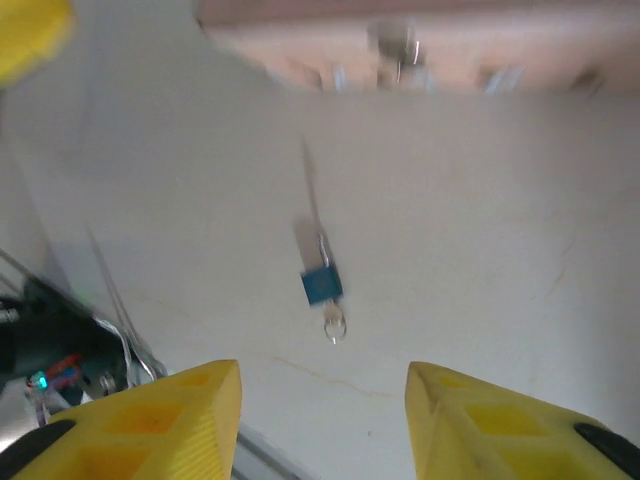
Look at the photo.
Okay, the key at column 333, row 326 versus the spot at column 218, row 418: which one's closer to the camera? Closer: the spot at column 218, row 418
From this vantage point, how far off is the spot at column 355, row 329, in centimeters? 27.1 centimeters or so.
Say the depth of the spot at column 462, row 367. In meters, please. Estimated at 0.236 meters.
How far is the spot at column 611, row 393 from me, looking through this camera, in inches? About 7.9 inches.
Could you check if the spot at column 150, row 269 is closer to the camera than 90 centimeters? yes
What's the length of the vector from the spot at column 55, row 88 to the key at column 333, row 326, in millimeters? 444 millimeters
